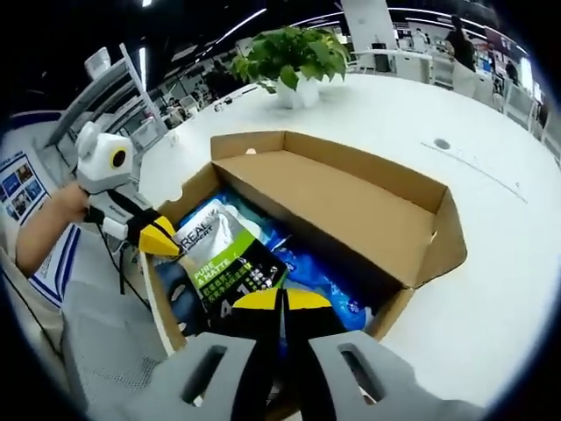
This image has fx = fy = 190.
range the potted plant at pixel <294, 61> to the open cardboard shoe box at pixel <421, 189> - 18.2 in
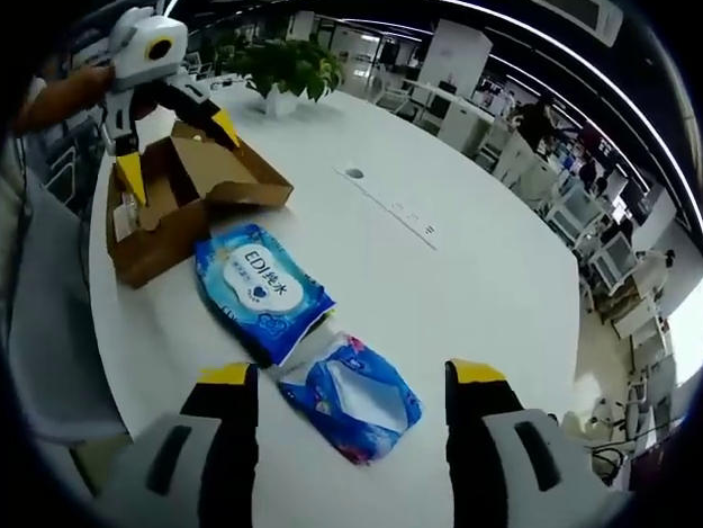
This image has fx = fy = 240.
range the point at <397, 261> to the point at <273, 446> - 12.7 in
